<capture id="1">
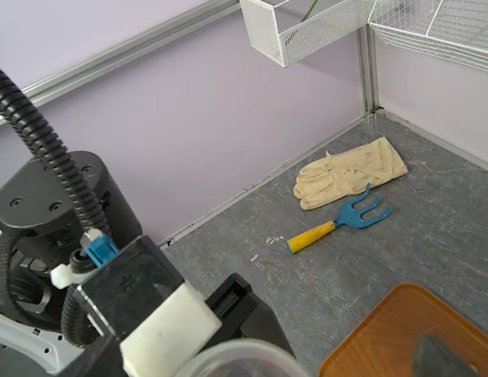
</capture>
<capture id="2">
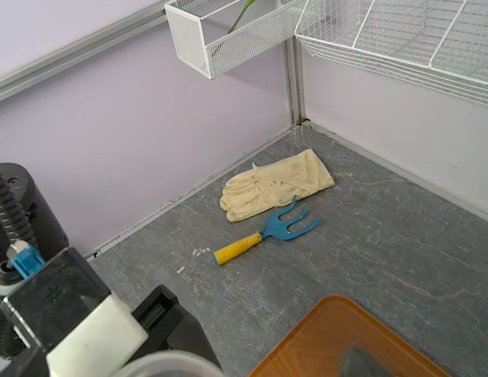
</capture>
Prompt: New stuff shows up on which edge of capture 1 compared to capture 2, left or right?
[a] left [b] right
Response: [a] left

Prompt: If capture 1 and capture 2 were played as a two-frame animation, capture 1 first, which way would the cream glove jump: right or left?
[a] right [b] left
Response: [b] left

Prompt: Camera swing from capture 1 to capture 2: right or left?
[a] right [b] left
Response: [a] right

